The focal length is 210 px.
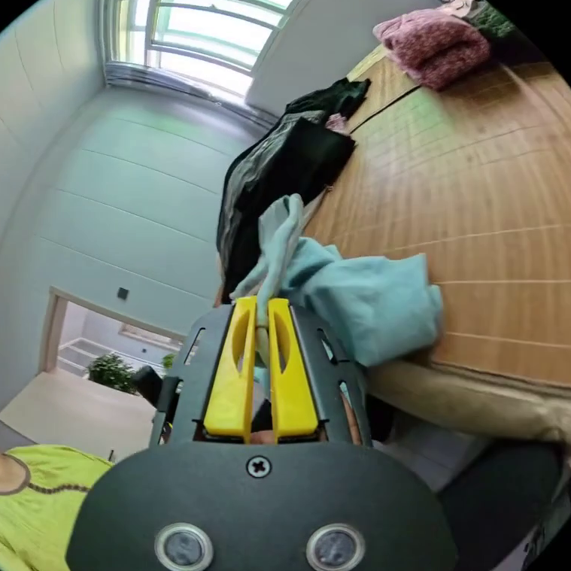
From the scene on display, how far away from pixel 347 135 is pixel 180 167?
2206 millimetres

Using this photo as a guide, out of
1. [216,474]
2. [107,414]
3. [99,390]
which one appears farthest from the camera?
[99,390]

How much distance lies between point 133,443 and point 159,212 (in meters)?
2.277

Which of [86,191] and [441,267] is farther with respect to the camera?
[86,191]

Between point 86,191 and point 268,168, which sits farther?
point 86,191

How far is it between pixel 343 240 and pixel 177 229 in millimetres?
2081

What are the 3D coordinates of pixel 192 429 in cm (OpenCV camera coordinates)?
(-2.8, 4.4, 5.0)

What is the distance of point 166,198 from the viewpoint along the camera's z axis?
1.991 m

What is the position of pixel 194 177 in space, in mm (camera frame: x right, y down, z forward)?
(-1026, -1297, 2141)

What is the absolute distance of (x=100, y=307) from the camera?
62.75 inches

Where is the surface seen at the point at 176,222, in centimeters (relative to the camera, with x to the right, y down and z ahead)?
(-116.3, -71.2, 203.0)

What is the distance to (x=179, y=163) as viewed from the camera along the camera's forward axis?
206.3 cm

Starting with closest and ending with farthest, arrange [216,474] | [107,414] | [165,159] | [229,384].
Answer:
[216,474], [229,384], [107,414], [165,159]

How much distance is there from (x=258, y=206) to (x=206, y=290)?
1545mm

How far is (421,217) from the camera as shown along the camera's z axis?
0.310m

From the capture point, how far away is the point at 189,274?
81.59 inches

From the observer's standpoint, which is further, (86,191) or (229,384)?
(86,191)

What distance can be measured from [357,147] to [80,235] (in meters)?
2.560

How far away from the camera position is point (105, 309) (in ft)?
5.320

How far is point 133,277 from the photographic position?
1789 mm

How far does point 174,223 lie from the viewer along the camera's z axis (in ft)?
6.633

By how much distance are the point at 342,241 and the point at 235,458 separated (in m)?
0.489

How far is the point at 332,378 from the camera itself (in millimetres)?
73
